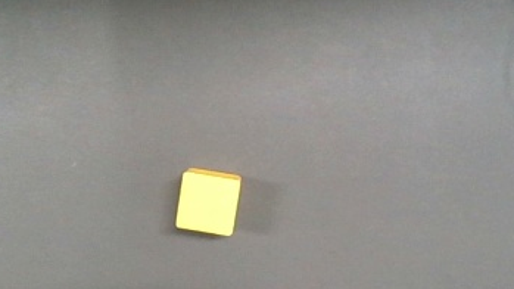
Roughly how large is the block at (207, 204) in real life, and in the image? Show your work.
Actual size ≈ 5.3 cm
Edges: (203, 231), (213, 171)
Size in pixels = sqrt((213 - 203)^2 + (231 - 171)^2) = 61 px
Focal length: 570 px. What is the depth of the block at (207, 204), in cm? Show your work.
Depth = focal length * actual size / size in pixels = 570 * 5.3 / 61 = 49.5 cm
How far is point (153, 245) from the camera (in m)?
0.553
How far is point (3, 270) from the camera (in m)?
0.556
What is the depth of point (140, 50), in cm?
53.1
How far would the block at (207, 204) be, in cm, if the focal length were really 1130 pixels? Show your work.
Depth = focal length * actual size / size in pixels = 1130 * 5.3 / 61 = 98.2 cm
